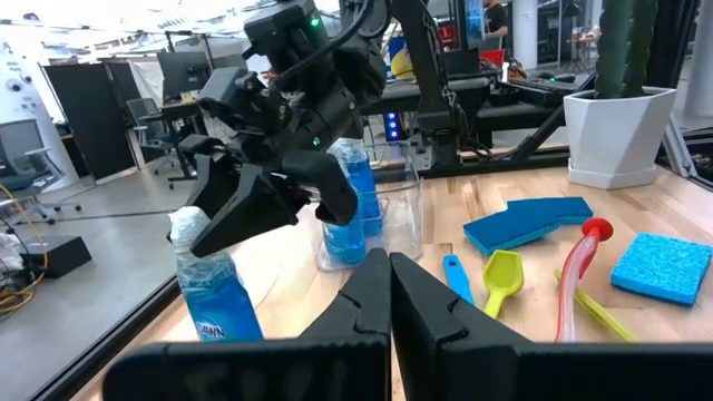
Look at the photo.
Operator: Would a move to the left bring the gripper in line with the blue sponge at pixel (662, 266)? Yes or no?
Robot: No
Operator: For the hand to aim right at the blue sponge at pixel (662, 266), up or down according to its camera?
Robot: Down
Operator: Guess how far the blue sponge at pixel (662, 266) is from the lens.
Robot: About 33.8 cm
